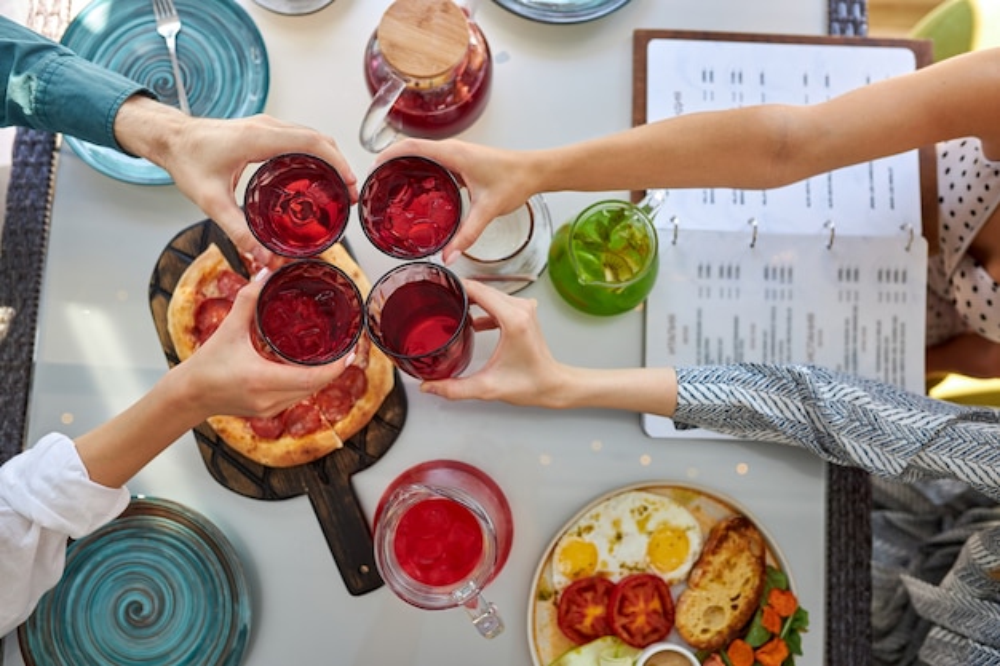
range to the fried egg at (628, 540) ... 4 ft
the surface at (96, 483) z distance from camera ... 4 ft
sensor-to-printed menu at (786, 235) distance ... 4 ft
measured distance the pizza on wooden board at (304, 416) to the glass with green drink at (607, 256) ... 1 ft
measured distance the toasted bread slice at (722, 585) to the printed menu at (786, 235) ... 1 ft
